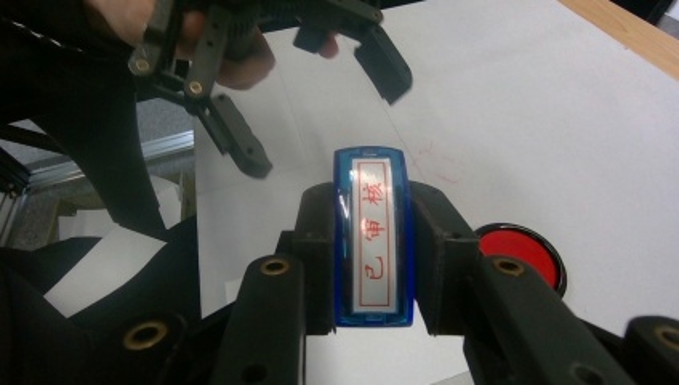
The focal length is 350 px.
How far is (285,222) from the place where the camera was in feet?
0.96

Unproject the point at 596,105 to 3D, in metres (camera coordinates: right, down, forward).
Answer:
(0.260, -0.087, 0.349)

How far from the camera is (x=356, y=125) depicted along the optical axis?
35.4cm

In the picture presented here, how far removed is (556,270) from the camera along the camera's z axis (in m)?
0.24

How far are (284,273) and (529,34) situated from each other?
48.4 centimetres

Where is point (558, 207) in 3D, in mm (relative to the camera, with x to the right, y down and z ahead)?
(178, 13, 282)

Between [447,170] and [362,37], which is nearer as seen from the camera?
[362,37]

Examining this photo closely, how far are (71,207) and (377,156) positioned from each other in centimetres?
127.3

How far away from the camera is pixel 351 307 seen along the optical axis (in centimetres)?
8.6

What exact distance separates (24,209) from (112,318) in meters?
1.30

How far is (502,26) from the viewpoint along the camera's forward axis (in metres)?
0.44

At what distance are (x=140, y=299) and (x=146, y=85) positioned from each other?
0.661 feet

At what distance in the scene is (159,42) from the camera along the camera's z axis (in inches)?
5.93

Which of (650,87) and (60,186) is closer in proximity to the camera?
(650,87)

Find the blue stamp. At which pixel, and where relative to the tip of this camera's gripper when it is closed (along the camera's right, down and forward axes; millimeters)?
(372,236), offset (0, 5, -24)

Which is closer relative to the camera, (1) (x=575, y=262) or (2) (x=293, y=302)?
(2) (x=293, y=302)

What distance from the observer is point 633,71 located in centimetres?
37.6

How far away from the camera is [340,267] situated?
87 mm
